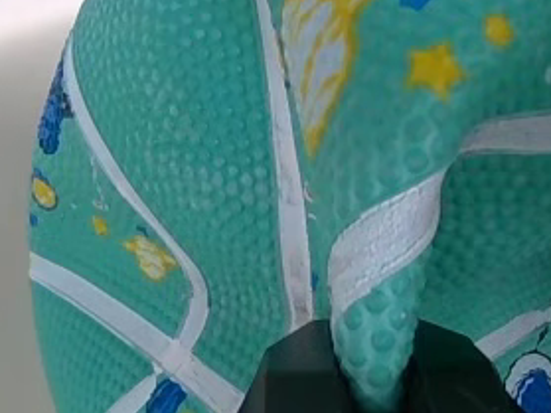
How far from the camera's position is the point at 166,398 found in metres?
0.122

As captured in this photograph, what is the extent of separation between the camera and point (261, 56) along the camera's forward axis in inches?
3.96

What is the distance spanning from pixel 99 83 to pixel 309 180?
0.051m

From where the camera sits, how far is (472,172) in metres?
0.090

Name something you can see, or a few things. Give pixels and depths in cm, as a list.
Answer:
- ball (482, 52): 7.8 cm

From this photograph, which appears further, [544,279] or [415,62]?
[544,279]

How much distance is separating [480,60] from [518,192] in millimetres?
22

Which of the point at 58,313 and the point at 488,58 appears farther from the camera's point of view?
the point at 58,313

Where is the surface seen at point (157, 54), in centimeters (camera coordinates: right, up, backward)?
(-1.7, 2.2, -11.3)

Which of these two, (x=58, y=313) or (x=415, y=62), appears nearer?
(x=415, y=62)

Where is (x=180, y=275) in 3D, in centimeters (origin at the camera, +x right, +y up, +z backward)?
(-1.4, -1.0, -11.8)

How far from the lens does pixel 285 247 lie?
101mm

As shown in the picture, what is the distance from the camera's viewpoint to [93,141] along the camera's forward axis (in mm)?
124

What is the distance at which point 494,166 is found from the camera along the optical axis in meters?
0.090

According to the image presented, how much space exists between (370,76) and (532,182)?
30 millimetres

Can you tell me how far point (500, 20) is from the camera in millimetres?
79

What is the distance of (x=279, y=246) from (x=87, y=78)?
0.044m

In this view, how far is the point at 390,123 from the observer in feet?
0.246
